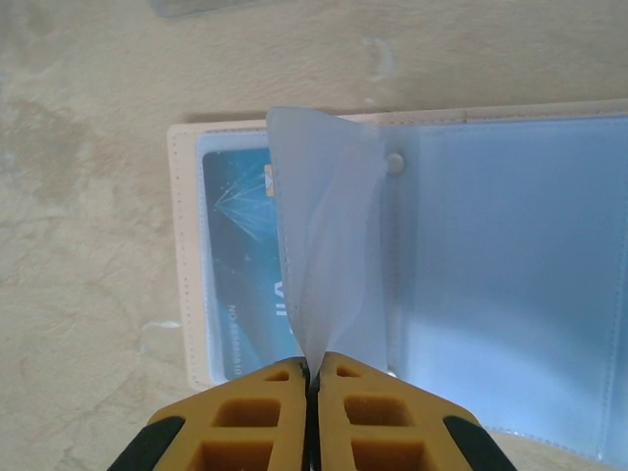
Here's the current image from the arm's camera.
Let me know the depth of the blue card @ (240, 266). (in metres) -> 0.144
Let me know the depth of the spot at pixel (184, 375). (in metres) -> 0.164
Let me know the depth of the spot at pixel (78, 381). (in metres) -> 0.184
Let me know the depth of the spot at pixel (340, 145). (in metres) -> 0.124
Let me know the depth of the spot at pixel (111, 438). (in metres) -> 0.184
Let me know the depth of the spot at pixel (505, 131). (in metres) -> 0.114
